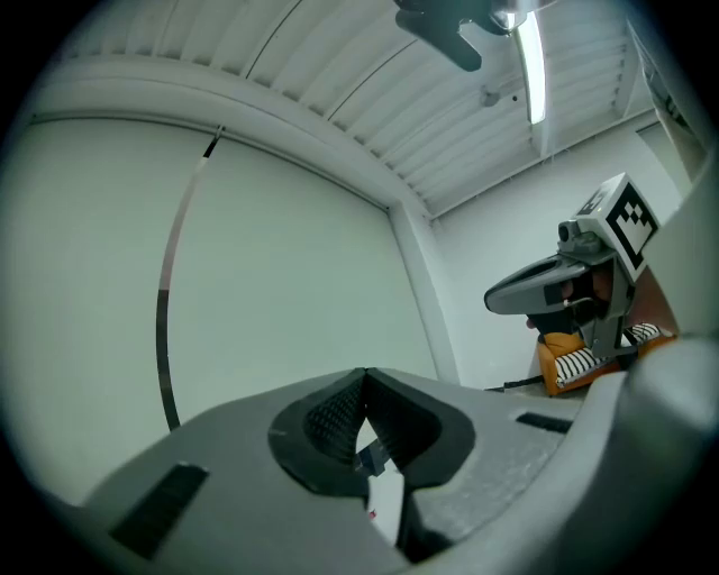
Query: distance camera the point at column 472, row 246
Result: 226 centimeters
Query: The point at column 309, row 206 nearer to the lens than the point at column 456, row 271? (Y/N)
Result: Y
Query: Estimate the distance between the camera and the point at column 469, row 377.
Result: 162 centimeters
